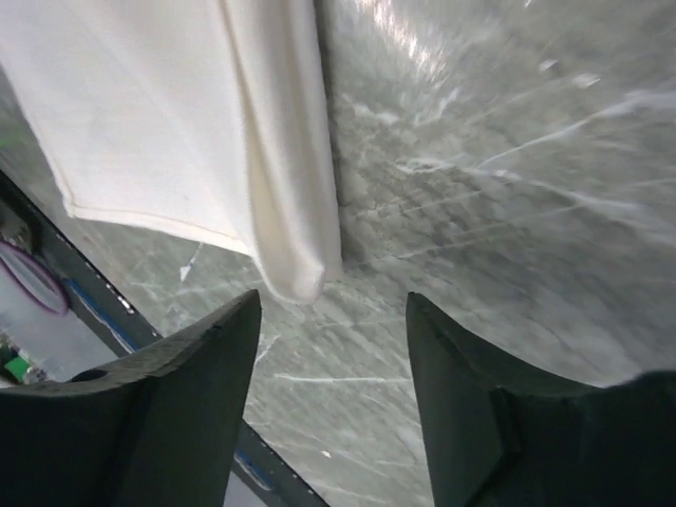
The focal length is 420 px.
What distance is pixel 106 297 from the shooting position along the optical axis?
39.8 cm

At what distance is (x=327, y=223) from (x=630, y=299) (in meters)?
0.118

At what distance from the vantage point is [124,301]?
380mm

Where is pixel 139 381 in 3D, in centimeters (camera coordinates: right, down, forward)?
(-3.5, 2.2, 7.1)

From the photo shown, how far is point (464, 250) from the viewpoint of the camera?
167 mm

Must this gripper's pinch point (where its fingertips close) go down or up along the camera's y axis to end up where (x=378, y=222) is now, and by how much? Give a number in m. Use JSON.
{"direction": "up", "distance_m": 0.031}

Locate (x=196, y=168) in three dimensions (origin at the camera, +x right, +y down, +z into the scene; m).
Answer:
(-0.079, -0.044, 0.219)

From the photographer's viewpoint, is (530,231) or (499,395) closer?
(499,395)

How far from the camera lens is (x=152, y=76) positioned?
200 mm

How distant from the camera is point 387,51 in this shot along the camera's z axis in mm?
143

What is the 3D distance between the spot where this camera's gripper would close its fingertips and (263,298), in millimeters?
119

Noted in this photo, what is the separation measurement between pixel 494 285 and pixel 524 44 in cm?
8.9

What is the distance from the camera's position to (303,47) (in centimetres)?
15.2

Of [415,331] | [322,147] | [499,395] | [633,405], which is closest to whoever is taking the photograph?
[633,405]

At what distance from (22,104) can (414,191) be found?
285mm

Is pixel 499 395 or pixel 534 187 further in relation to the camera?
pixel 534 187

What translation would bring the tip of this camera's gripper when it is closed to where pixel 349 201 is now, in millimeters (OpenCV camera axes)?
(7, -41, 36)

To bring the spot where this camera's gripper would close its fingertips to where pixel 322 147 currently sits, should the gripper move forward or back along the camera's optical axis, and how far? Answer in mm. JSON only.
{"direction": "forward", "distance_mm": 21}

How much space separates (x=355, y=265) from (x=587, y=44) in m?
0.127

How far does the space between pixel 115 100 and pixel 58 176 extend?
0.382 feet

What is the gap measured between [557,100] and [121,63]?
0.201m

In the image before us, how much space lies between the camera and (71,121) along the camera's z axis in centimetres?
26.5

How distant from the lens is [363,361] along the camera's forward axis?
0.785 feet

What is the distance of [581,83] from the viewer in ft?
0.390

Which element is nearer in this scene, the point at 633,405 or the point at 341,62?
the point at 633,405

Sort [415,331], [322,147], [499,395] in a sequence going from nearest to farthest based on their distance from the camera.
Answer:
[499,395]
[415,331]
[322,147]

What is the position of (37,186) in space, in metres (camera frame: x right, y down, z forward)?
(-0.264, -0.055, 0.351)
